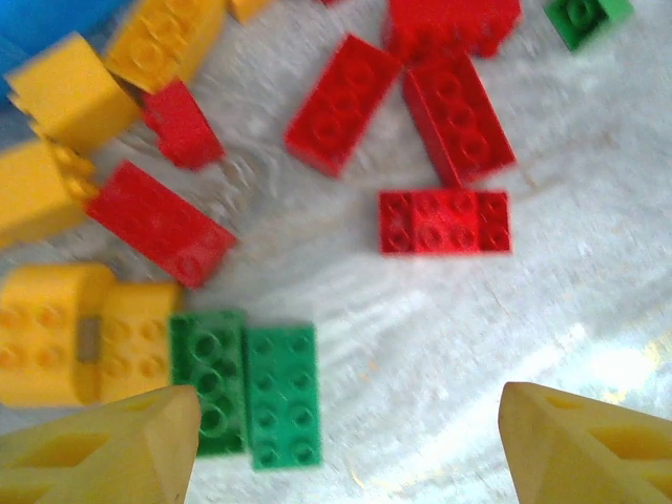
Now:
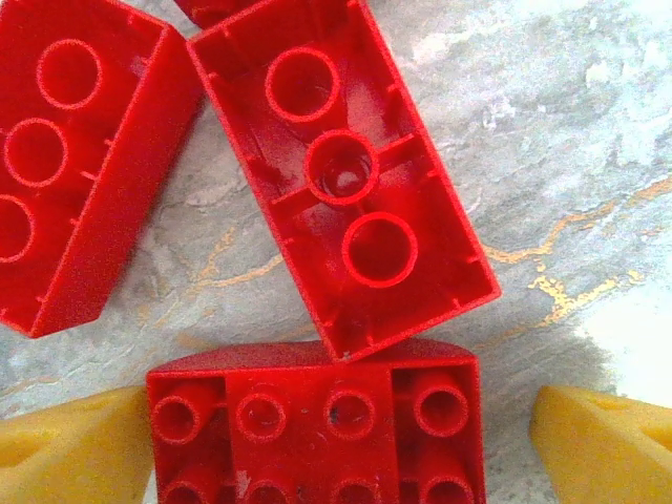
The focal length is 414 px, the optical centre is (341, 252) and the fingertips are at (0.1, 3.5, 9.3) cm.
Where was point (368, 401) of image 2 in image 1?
[472, 201]
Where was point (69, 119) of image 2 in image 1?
[356, 91]
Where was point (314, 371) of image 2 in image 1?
[449, 190]
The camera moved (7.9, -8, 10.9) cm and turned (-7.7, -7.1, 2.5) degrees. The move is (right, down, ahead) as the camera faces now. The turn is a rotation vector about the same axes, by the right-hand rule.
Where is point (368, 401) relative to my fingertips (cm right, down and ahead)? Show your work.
Same point in image 1: (472, 201)
Lens distortion: small
Corrected for the turn = (472, 201) rotated by (7.7, 7.1, -2.5) degrees = (532, 132)
Disparity in y = 132 - 401 = -269 px
Pixels from centre = 132 - 252 = -120 px
Depth = (focal length * move down - pixels from centre * move ahead) / disparity = (414 * (-8) - (-120) * 10.9) / (-269) = (-3312 - (-1308)) / (-269) = -2004 / (-269) = 7.4 cm
Right of the camera = (x - centre x) * depth / focal length = (368 - 341) * 7.4 / 414 = 0.5 cm
Down from the camera = (y - centre y) * depth / focal length = (401 - 252) * 7.4 / 414 = 2.7 cm
Offset = (right, down, depth) - fingertips = (0.5, 2.7, 7.4) - (0.1, 3.5, 9.3) = (0.4, -0.8, -1.9) cm
Between the fingers? maybe
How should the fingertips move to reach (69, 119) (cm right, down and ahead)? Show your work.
Same point in image 1: (356, 91)
Lens distortion: small
Corrected for the turn = (356, 91) rotated by (7.7, 7.1, -2.5) degrees = (402, 19)
Disparity in x = 402 - 69 = 333 px
Pixels from centre = 402 - 341 = 61 px
Depth = (focal length * move right - pixels from centre * move ahead) / disparity = (414 * 7.9 - 61 * 10.9) / 333 = (3270.6 - 664.9) / 333 = 2605.7 / 333 = 7.8 cm
Right of the camera = (x - centre x) * depth / focal length = (69 - 341) * 7.8 / 414 = -5.1 cm
Down from the camera = (y - centre y) * depth / focal length = (119 - 252) * 7.8 / 414 = -2.5 cm
Offset = (right, down, depth) - fingertips = (-5.1, -2.5, 7.8) - (0.1, 3.5, 9.3) = (-5.2, -6.0, -1.5) cm
Between the fingers? no
